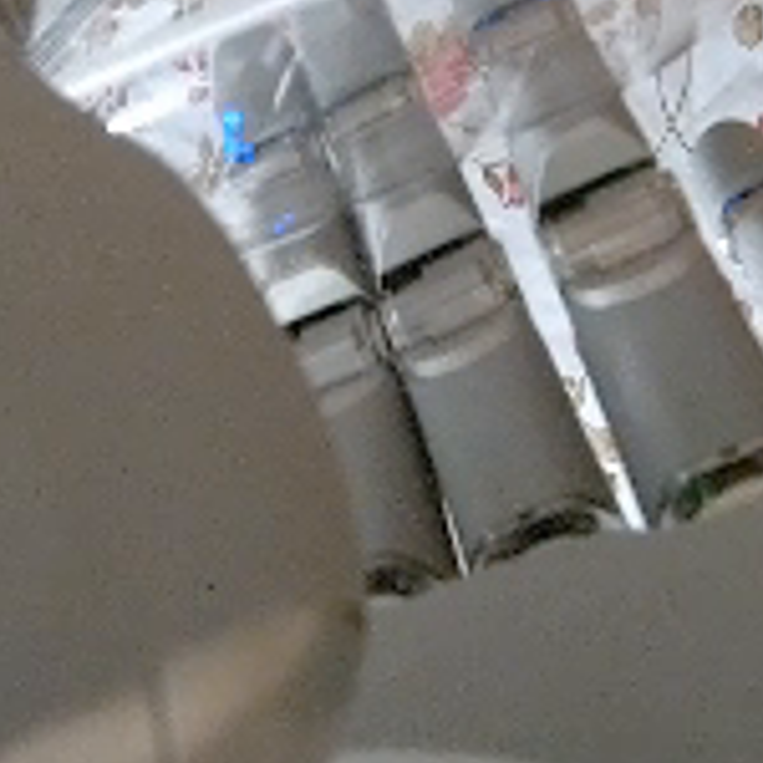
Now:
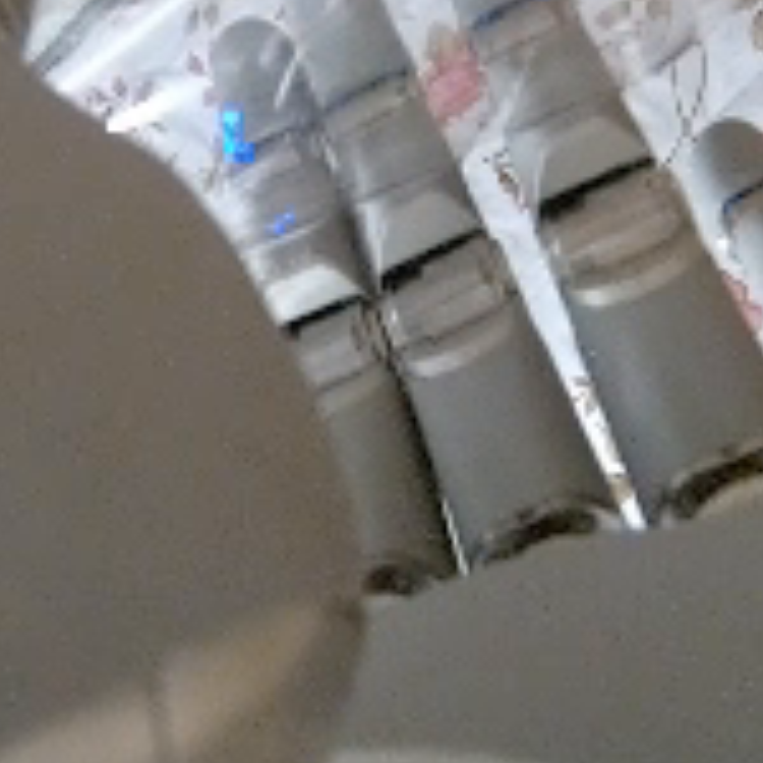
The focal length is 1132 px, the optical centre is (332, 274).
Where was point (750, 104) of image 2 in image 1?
[735, 99]
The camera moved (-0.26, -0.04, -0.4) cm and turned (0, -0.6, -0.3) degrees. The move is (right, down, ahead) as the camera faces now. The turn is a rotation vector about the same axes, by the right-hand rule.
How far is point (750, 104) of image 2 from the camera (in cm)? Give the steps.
Same point in image 1: (735, 99)
Lens distortion: small, but non-square pixels can throw off triangulation
Depth ≈ 57.4 cm
